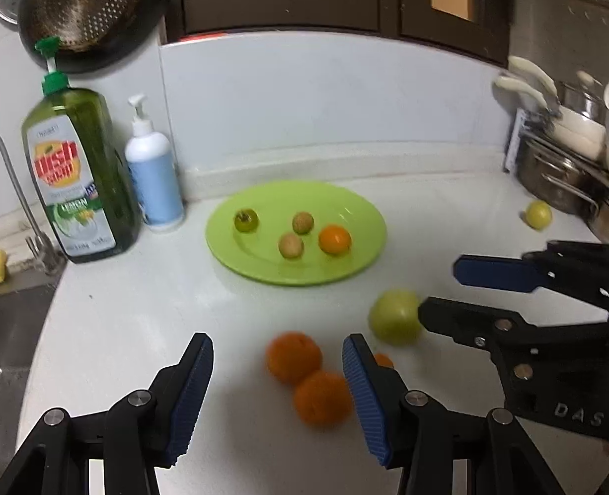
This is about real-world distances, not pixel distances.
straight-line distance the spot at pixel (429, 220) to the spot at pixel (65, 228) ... 0.498m
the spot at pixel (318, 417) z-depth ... 0.179m
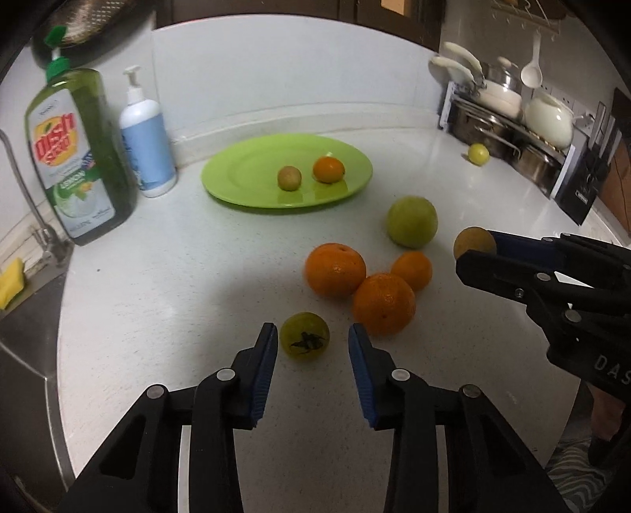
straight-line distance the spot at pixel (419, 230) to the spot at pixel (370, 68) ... 0.436m
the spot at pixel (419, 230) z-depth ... 0.196m
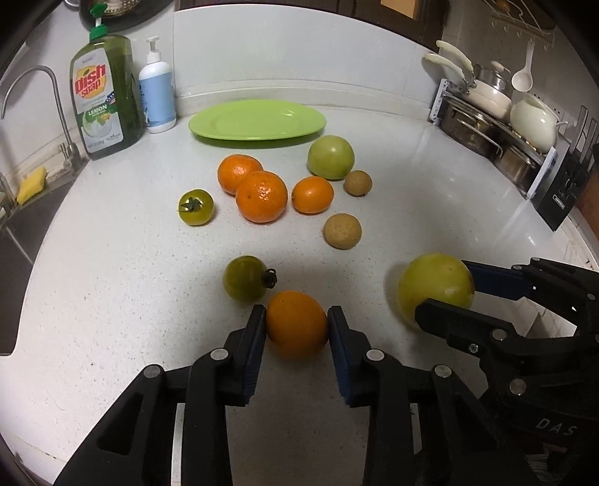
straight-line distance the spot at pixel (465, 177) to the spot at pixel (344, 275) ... 0.362m
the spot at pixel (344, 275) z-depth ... 0.162m
